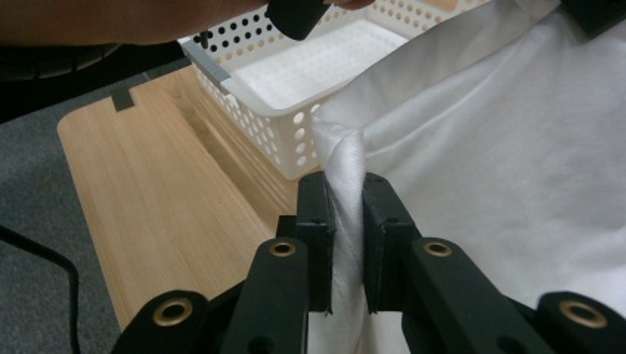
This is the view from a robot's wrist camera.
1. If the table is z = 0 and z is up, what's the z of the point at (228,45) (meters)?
0.035 m.
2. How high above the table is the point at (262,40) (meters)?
0.026 m.
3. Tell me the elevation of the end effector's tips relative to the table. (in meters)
0.125 m.
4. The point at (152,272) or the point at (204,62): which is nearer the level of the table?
The point at (152,272).
